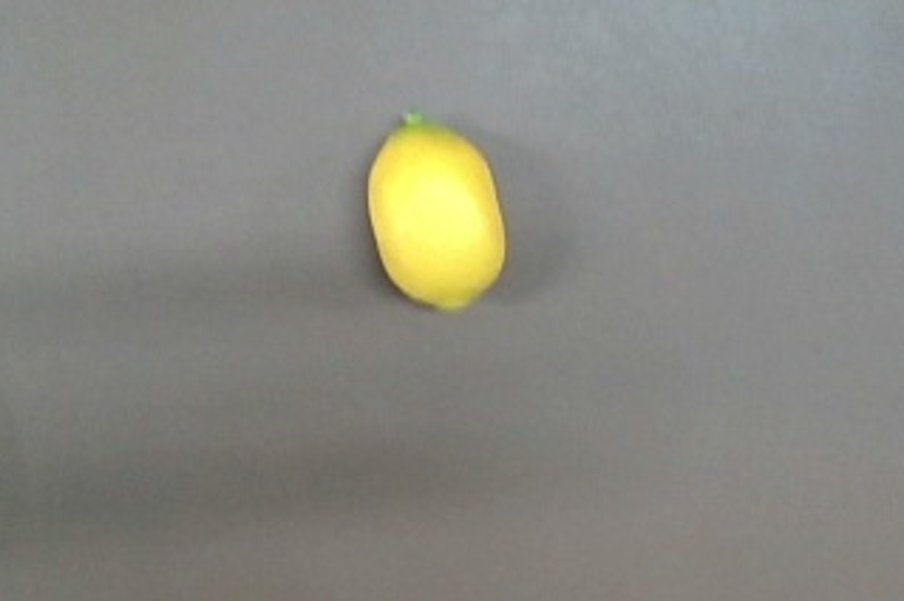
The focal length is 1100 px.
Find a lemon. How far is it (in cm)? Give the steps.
Location: (434, 202)
Endpoints: (436, 123), (436, 304)
Size in pixels = 304 - 123 = 181 px
Physical size: about 8.3 cm
Depth = focal length * physical size / size in pixels = 1100 * 8.3 / 181 = 50.4 cm
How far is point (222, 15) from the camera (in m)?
0.524
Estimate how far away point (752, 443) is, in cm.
58.3
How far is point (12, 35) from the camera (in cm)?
52.5
